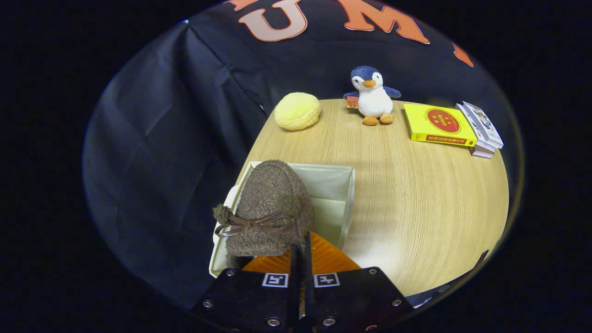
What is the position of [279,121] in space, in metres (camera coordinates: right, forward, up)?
(-0.072, 0.485, 0.198)

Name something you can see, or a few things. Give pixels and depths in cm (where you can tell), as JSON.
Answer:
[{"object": "desk", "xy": [416, 207], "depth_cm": 28.0}, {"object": "yellow bun-shaped cushion", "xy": [297, 111], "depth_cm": 45.0}, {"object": "plush penguin", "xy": [373, 95], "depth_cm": 37.3}, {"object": "brown fuzzy shoe", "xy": [270, 207], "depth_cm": 14.6}, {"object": "open white storage box", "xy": [344, 203]}, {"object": "yellow book", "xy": [436, 125]}]

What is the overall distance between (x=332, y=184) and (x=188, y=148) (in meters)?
0.662

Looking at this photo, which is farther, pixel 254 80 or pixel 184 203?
pixel 254 80

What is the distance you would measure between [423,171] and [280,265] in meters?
0.422

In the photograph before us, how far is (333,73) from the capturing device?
53.6 centimetres

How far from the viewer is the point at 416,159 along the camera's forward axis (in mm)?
336

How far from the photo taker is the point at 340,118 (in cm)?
50.6

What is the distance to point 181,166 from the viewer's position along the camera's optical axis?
51.6 centimetres

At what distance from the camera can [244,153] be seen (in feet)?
3.056

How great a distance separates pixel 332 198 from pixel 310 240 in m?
0.215

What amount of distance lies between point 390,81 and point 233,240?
76.4 centimetres

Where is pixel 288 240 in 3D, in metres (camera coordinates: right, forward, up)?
(-0.011, 0.121, -0.068)

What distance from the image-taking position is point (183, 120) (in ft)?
1.658

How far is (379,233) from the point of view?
0.284 metres

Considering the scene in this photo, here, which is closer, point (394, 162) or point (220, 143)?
point (394, 162)

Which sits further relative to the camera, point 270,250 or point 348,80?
point 348,80

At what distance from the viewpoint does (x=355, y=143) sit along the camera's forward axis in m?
0.430
